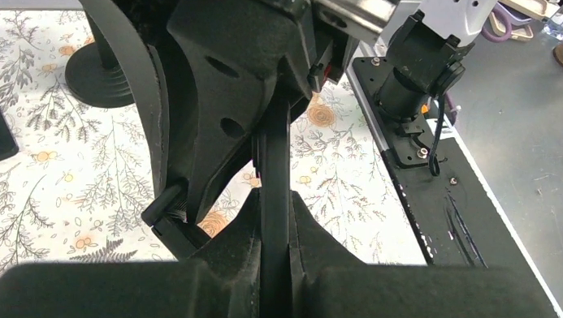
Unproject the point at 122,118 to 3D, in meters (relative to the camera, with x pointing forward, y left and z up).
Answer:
(0.431, 0.197, 0.051)

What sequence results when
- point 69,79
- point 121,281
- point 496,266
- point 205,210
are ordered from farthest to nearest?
point 69,79, point 496,266, point 205,210, point 121,281

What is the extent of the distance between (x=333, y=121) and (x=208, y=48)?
431 mm

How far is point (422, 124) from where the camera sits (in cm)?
49.5

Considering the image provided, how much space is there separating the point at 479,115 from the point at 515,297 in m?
0.586

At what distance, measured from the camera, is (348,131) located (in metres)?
0.480

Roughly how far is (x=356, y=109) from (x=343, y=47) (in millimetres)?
399

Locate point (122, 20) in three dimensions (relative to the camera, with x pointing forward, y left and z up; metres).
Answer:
(0.080, 0.037, 0.032)

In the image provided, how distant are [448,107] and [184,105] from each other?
51.3cm

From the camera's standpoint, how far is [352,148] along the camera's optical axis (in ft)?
1.531

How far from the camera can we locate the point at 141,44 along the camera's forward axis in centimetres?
8.7

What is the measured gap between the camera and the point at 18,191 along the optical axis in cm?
36.3

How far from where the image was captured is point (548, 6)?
700mm

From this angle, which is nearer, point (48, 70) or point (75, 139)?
point (75, 139)

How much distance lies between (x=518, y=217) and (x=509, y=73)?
29.5cm

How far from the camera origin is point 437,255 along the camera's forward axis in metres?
0.402

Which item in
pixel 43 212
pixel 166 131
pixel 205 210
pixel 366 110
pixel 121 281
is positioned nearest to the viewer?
pixel 121 281

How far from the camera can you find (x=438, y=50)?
0.375 metres

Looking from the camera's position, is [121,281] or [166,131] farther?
[166,131]

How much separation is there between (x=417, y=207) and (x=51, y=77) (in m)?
0.494

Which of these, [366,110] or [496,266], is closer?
[496,266]

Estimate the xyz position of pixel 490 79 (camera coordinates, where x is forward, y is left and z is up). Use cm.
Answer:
(59.0, -35.9, 13.6)

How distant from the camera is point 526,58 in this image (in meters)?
0.644
